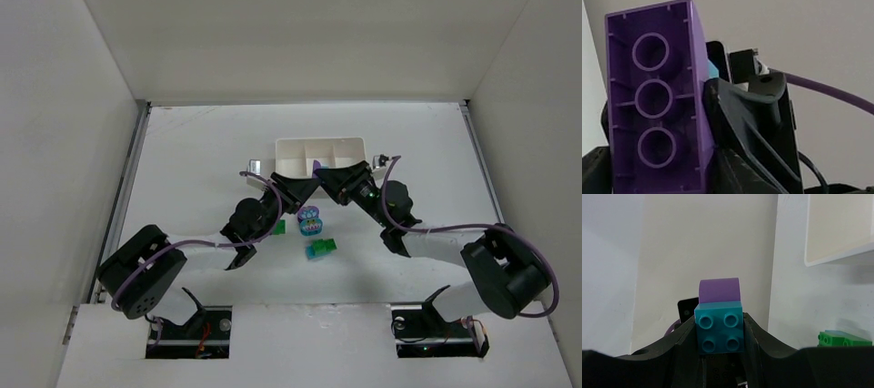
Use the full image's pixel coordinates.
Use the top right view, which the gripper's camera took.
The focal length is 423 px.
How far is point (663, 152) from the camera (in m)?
0.143
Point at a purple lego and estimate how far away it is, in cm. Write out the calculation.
Position in the image: (657, 98)
Endpoints: (607, 101), (701, 97)
Size in pixels = √((701 - 607)² + (101 - 97)²) = 94 px
Physical size ≈ 3.2 cm
Depth = focal length · physical size / size in pixels = 423 · 3.2 / 94 = 14.4 cm
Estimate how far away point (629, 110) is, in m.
0.147
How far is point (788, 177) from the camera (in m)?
0.196
